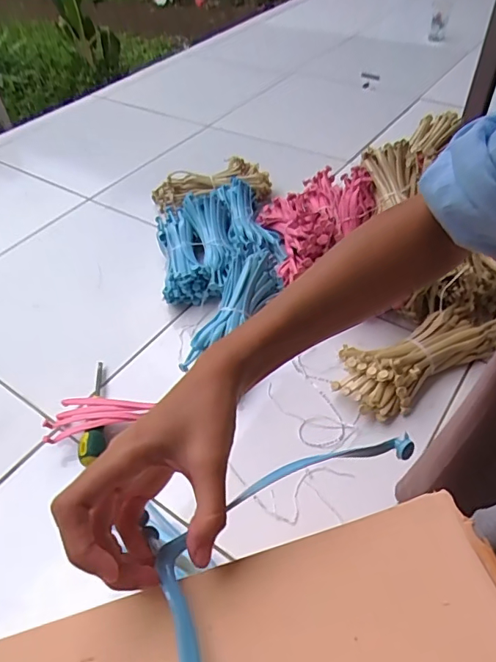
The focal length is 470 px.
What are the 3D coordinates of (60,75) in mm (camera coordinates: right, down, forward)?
(-802, -1091, 2028)

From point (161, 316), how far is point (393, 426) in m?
0.55

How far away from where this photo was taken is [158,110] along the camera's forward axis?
4.227 ft

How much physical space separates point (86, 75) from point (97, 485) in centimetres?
235.1

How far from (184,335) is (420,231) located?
0.44m

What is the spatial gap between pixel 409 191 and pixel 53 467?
1.918 feet

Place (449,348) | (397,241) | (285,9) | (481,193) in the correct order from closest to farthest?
(481,193) < (397,241) < (449,348) < (285,9)

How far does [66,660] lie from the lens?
0.23m

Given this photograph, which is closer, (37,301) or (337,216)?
(337,216)

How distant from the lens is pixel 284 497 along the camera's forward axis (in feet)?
1.74

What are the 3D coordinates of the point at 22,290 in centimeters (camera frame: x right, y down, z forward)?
(-40.3, -7.3, 84.7)

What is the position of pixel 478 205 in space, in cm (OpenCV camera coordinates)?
(13.8, -7.5, 28.4)

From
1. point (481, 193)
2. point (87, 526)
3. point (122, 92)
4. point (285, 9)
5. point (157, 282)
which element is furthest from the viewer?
point (285, 9)

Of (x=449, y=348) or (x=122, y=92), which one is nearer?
(x=449, y=348)

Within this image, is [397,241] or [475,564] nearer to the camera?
[475,564]

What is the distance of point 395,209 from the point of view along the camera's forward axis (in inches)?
13.40

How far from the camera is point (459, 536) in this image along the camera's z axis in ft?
0.84

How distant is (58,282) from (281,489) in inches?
22.87

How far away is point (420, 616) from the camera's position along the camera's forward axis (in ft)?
0.78

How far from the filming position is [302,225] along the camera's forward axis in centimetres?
70.3

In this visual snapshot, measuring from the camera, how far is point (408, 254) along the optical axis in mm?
325

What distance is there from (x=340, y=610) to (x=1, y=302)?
0.80 metres

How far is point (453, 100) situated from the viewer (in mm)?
1236
